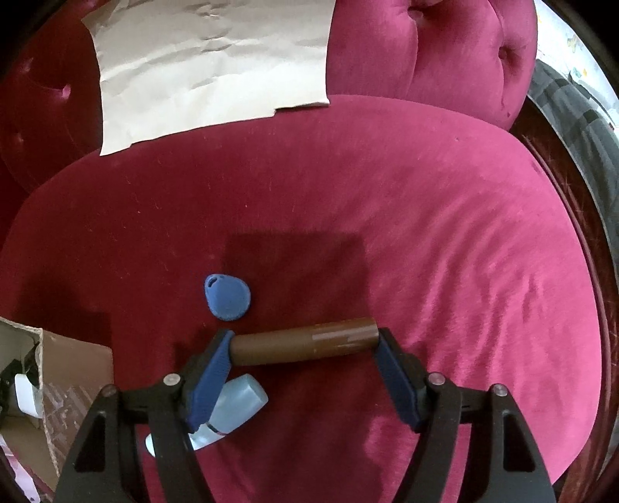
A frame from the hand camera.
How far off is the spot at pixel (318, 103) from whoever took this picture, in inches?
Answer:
8.7
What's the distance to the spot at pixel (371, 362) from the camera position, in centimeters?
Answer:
13.1
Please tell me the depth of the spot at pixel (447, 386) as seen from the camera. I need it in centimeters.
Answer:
6.5
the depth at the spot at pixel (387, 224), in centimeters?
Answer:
16.3
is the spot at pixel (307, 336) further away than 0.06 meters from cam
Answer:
yes
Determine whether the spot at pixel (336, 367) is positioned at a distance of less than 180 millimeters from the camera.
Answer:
yes
